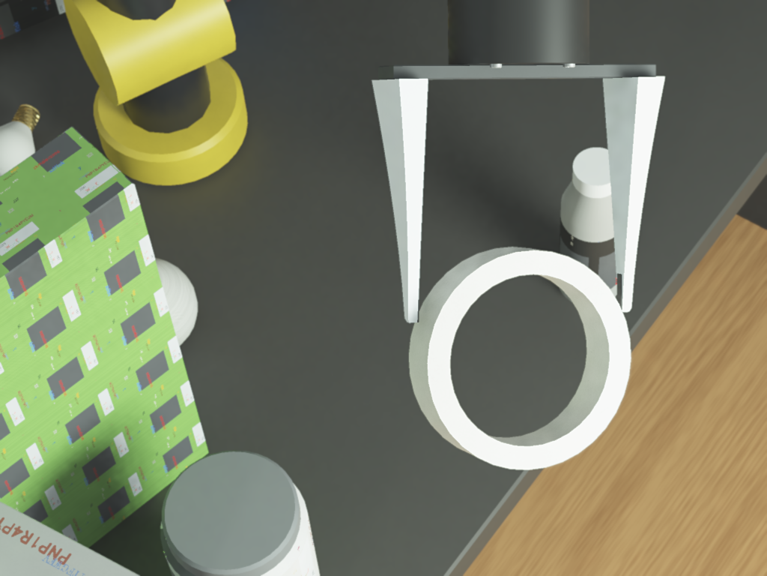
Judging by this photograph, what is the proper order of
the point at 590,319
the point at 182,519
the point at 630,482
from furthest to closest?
the point at 630,482
the point at 182,519
the point at 590,319

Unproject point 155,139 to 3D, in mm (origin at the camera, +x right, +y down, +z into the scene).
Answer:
(-161, -105, 1330)

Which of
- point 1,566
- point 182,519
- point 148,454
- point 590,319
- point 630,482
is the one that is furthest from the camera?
point 630,482

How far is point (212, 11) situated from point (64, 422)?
32.2 centimetres

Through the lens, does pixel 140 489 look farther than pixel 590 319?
Yes

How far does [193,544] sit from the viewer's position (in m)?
1.029

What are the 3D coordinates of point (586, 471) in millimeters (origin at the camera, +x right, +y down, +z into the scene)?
(205, 186, 1905)

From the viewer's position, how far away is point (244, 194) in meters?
1.343

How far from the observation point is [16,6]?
141.8 centimetres

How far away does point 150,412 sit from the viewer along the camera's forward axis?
1142 mm

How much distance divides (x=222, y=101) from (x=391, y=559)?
36.7 cm

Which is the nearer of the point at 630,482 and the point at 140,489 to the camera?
the point at 140,489

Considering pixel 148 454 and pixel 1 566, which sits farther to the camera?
pixel 148 454

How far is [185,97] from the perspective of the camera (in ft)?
4.297

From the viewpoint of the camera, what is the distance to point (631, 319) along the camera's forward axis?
1.267m

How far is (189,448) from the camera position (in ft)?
3.960

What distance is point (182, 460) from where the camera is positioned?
1210 mm

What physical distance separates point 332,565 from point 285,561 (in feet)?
0.473

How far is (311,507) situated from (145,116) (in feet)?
1.017

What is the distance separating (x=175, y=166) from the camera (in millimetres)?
1329

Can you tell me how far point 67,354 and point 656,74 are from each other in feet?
1.786

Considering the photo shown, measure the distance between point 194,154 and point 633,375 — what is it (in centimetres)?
77.3

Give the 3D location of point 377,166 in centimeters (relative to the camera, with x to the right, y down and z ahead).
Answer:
(-0.4, -8.7, 135.0)
